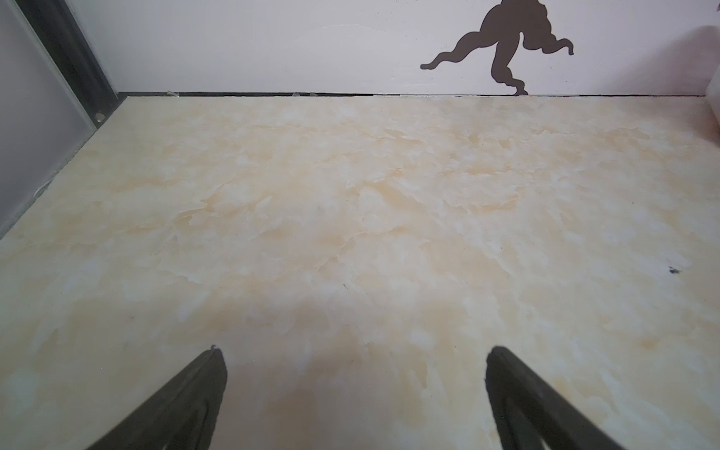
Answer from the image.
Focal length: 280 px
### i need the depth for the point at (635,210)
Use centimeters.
Approximately 29 cm.

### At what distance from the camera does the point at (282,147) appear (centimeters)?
Maybe 31 cm.

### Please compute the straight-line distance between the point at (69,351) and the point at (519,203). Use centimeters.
They're about 36 cm apart.

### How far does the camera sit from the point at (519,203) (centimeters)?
I'd estimate 28 cm.

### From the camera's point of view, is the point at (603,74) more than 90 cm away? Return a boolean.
False

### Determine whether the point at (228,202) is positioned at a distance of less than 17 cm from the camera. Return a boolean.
False

